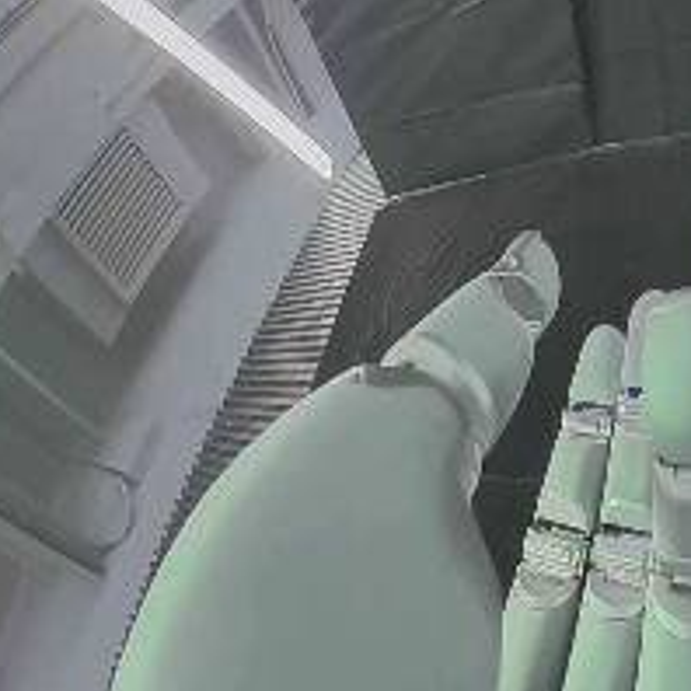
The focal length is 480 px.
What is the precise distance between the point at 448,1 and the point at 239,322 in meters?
1.226

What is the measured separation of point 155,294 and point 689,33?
1.839 m

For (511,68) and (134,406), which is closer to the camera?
(511,68)

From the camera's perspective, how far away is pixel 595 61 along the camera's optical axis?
3.573ft

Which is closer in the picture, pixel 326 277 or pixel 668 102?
pixel 668 102

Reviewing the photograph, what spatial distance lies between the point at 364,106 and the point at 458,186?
1.160 feet

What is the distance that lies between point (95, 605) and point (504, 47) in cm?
182.6

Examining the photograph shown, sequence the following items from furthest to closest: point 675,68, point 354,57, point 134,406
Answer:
point 134,406 → point 354,57 → point 675,68

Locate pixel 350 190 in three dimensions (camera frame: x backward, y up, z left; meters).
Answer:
(-1.856, 0.483, -0.010)

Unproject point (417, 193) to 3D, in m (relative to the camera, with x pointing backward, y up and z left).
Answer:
(-1.558, 0.406, -0.224)

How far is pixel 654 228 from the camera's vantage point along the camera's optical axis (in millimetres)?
942

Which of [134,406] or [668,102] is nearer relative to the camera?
[668,102]

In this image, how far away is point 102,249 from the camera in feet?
5.374

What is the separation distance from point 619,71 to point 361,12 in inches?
28.16

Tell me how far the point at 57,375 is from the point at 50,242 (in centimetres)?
35.2

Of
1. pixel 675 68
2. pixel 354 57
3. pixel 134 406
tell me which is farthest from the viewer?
pixel 134 406

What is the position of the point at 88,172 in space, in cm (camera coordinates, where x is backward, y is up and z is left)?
(-159.4, 50.1, 91.5)

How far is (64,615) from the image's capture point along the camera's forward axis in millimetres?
1354

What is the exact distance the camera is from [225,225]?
2.023 meters

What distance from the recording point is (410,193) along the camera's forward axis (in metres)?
1.576

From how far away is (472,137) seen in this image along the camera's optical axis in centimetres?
135.9

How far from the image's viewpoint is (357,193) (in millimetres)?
1803

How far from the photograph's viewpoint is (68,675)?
51.16 inches
